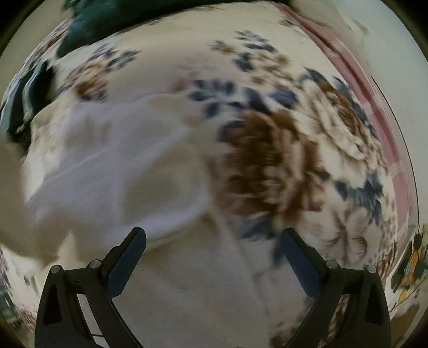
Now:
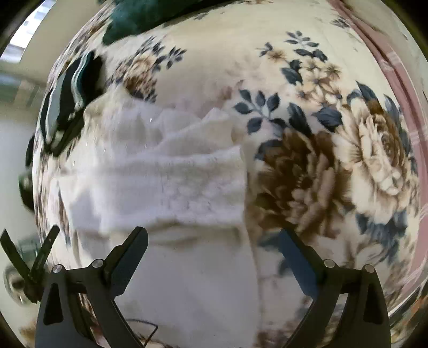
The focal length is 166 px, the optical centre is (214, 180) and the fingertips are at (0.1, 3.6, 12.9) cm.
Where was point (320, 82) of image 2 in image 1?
[271, 69]
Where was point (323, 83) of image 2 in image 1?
[273, 69]
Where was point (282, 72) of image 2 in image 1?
[234, 63]
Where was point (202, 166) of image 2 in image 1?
[160, 155]
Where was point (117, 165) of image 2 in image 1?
[67, 172]
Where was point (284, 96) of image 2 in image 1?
[239, 82]
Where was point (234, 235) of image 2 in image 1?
[213, 230]
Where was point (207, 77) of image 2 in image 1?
[159, 73]
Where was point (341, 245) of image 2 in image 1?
[329, 216]
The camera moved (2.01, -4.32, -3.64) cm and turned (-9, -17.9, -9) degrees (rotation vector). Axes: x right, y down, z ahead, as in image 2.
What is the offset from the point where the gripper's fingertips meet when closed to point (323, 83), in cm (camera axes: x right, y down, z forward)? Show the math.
Match in image 1: (273, 69)
Lens distortion: significant, but it mostly cancels in the depth
Corrected for the turn = (273, 69) rotated by (9, 17.9, 9) degrees = (385, 14)
Parallax in y = 14 - 83 = -69 px
Pixels from centre = 14 - 180 = -166 px
Depth = (focal length * move down - pixels from centre * move ahead) / parallax = (166 * (-4.32) - (-166) * (-3.64)) / (-69) = (-717.12 - 604.24) / (-69) = -1321.36 / (-69) = 19.2 cm
Right of the camera ≈ 17.9 cm
Down from the camera ≈ -16.0 cm
Offset = (right, down, depth) - fingertips = (17.9, -16.0, 19.2) - (0.1, 3.6, 12.9) = (17.8, -19.6, 6.3) cm
Between the fingers? no
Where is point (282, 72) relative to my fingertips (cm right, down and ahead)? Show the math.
Match in image 1: (234, 63)
Lens distortion: too large to triangulate
Depth ≈ 19.5 cm
Right of the camera ≈ 10.3 cm
Down from the camera ≈ -16.2 cm
Offset = (right, down, depth) - fingertips = (10.3, -16.2, 19.5) - (0.1, 3.6, 12.9) = (10.2, -19.8, 6.6) cm
Between the fingers? no
